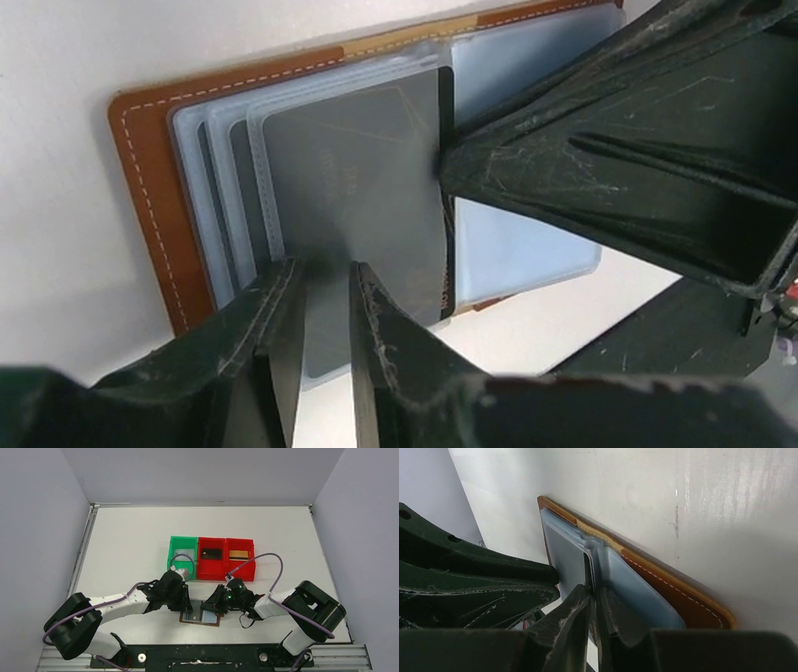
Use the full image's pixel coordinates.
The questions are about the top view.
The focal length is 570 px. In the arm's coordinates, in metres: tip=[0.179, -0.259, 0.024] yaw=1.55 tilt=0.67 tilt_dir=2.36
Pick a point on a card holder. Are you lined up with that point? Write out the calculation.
Card holder: at (145, 200)
Going straight down, the gripper lands at: (315, 259)
Error right in the image ≈ -0.040 m
Error up in the image ≈ 0.022 m
Image right, in the arm's axes = (cos(yaw), sin(yaw)) = (cos(1.55), sin(1.55)) = (0.021, 1.000)
Image up, in the arm's axes = (-sin(yaw), cos(yaw)) = (-1.000, 0.021)
Move = error right * image right + error up * image up = -0.040 * (0.021, 1.000) + 0.022 * (-1.000, 0.021) = (-0.023, -0.040) m
Goal = tip + move = (0.179, -0.259) + (-0.023, -0.040) = (0.156, -0.299) m
Length of the move = sqrt((-0.023)^2 + (-0.040)^2) = 0.046 m
Lined up (within 0.02 m)? 0.046 >= 0.02, so no
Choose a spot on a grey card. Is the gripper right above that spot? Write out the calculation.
Grey card: at (357, 184)
Going straight down, the gripper lands at: (315, 259)
Error right in the image ≈ 0.013 m
Error up in the image ≈ 0.019 m
Image right, in the arm's axes = (cos(yaw), sin(yaw)) = (cos(1.55), sin(1.55)) = (0.021, 1.000)
Image up, in the arm's axes = (-sin(yaw), cos(yaw)) = (-1.000, 0.021)
Move = error right * image right + error up * image up = 0.013 * (0.021, 1.000) + 0.019 * (-1.000, 0.021) = (-0.019, 0.013) m
Goal = tip + move = (0.179, -0.259) + (-0.019, 0.013) = (0.160, -0.246) m
Length of the move = sqrt((-0.019)^2 + 0.013^2) = 0.023 m
Lined up (within 0.02 m)? 0.023 >= 0.02, so no
